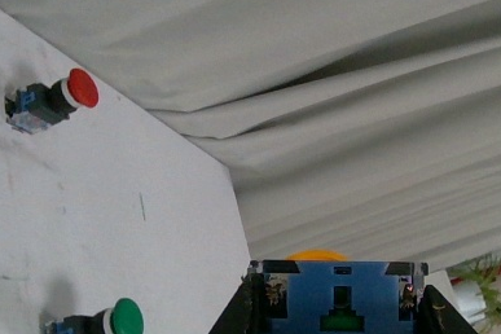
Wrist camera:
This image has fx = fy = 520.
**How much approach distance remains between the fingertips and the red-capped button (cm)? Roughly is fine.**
30 cm

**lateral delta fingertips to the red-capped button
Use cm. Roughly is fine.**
16 cm to the left

